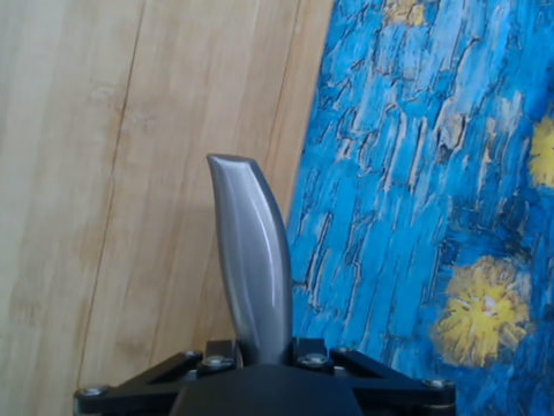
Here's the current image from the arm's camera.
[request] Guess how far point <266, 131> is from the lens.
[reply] The depth is 28.4 centimeters.
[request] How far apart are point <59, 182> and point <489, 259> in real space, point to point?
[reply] About 24.8 centimeters, straight-line.
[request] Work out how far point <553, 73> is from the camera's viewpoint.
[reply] I'd estimate 30.1 centimeters.
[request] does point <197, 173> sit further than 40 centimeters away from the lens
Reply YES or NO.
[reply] NO
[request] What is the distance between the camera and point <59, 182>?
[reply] About 28.1 centimeters from the camera.
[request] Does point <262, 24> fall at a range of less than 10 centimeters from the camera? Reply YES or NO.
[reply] NO
